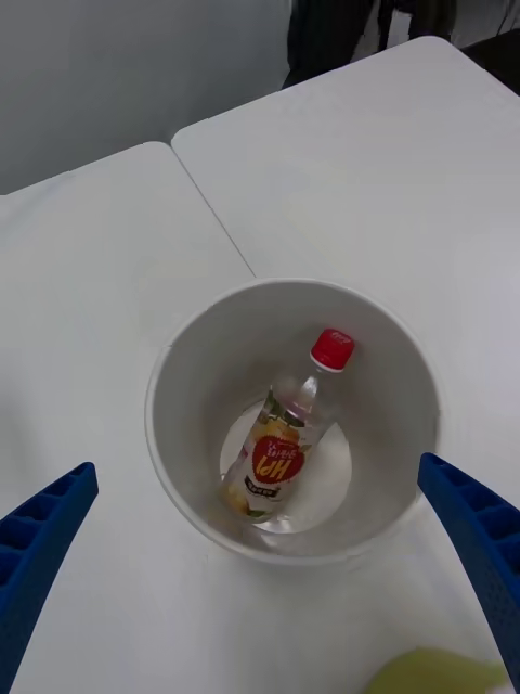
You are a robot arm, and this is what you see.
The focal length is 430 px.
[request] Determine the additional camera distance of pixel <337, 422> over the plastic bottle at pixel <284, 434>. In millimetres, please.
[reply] 133
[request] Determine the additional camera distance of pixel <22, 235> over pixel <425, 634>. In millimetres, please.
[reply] 230
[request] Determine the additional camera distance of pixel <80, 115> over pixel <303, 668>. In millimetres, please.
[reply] 794
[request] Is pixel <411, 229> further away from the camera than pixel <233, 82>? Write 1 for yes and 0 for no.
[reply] 0
